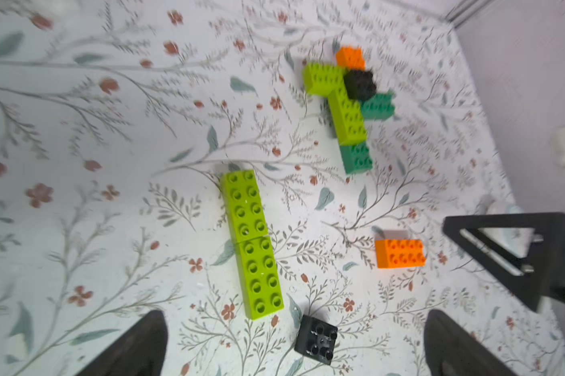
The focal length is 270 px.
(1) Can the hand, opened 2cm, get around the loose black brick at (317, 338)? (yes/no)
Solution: no
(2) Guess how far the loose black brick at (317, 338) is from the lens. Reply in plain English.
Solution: Looking through the camera, the loose black brick at (317, 338) is about 26.1cm away.
